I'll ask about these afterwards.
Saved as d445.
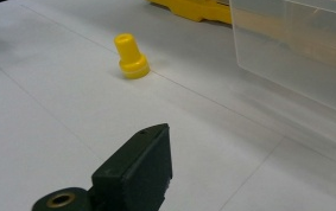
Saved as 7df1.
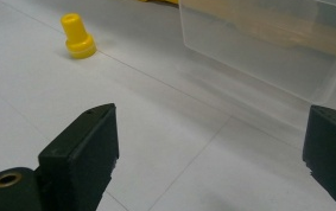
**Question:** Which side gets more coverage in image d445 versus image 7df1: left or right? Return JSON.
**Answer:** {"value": "left"}

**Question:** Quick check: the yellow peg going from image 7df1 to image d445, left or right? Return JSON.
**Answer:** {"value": "right"}

